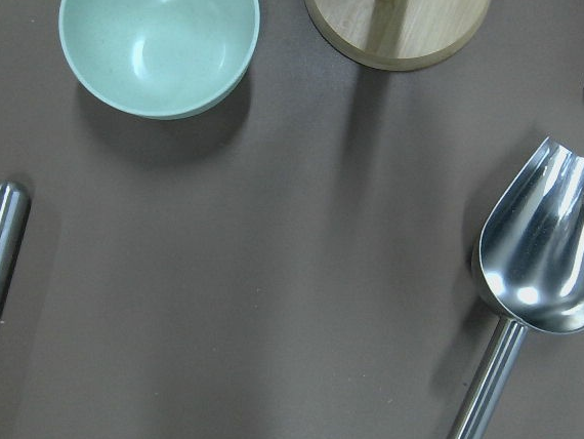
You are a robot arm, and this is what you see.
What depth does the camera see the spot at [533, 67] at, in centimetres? ~37.2 centimetres.
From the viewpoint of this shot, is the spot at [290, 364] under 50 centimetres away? Yes.
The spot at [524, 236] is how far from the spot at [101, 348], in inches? ~12.5 inches.
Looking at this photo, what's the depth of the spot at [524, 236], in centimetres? ~33.5 centimetres.
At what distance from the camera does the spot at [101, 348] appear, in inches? ~13.8 inches.
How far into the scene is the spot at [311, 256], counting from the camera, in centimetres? ~35.7 centimetres.
